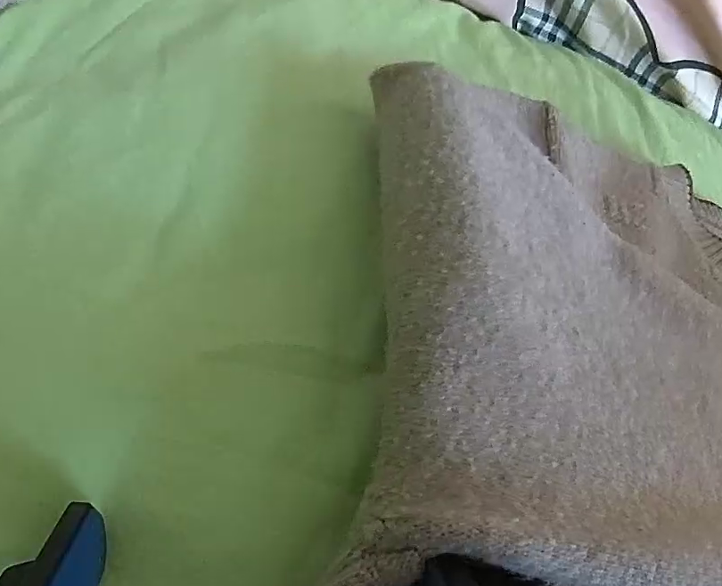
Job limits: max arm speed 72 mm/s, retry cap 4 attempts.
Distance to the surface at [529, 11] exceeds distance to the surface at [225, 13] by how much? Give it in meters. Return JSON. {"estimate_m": 0.086}
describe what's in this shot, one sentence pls A beige-brown knit garment lies on light green fabric, with patterned plaid and pale pink cloth at the top right and dark gripper parts along the bottom edge.
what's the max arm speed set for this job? The max arm speed is 72 mm/s.
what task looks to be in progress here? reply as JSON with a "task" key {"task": "handling or folding a garment"}
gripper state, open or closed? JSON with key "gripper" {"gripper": "open"}
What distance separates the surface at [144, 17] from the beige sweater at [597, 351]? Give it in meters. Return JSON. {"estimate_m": 0.242}
